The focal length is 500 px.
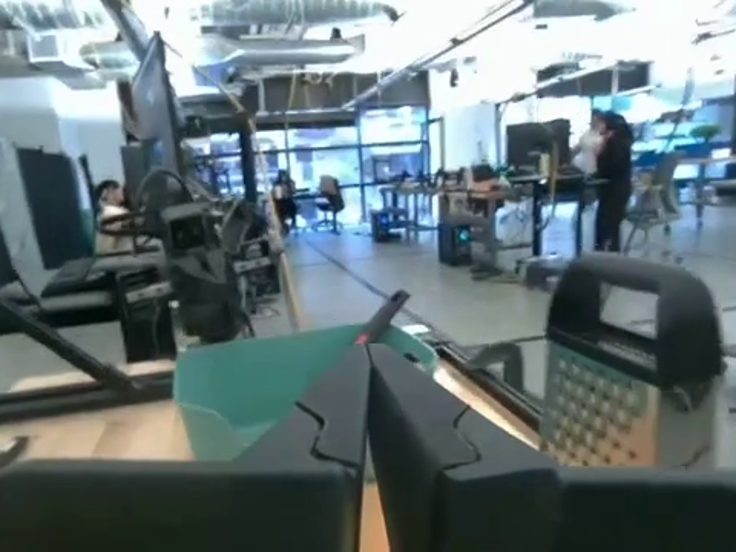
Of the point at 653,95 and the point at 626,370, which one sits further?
the point at 653,95

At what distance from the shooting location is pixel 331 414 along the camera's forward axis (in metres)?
0.07

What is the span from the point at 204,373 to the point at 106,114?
17.912 feet

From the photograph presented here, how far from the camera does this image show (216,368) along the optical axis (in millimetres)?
603

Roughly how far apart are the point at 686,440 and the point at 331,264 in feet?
16.03

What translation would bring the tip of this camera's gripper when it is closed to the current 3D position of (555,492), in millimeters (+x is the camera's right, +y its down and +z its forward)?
(12, -3, -72)

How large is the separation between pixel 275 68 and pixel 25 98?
101.08 inches

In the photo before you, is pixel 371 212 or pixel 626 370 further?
pixel 371 212

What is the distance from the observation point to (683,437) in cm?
34.3

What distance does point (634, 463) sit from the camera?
0.35 m

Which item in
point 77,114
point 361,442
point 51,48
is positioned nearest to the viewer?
point 361,442

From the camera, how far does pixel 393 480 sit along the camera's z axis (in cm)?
8.0

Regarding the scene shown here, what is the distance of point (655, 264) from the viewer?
35.0 cm

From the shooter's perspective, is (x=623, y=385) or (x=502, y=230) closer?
(x=623, y=385)

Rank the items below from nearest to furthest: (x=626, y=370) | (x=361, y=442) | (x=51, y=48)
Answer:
(x=361, y=442) → (x=626, y=370) → (x=51, y=48)

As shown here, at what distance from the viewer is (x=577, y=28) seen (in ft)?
17.83

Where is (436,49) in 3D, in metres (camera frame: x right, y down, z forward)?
(0.696, -2.348, 5.226)

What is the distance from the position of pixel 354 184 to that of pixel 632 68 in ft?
10.51

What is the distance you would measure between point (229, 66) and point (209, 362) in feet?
17.32

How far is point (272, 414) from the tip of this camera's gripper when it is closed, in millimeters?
563

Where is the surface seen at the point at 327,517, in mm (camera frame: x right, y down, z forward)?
(-3, 17, 35)

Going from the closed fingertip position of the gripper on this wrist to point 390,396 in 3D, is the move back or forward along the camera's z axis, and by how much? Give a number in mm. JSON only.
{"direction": "back", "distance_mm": 28}

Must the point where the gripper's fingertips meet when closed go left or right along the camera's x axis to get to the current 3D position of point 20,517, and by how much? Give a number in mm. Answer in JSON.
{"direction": "left", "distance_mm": 26}

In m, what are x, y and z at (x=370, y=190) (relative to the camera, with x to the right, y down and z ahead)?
(0.012, -0.994, 5.847)

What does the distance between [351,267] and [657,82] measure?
3.72m

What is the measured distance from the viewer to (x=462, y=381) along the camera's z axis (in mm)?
761

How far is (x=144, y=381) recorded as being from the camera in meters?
0.76
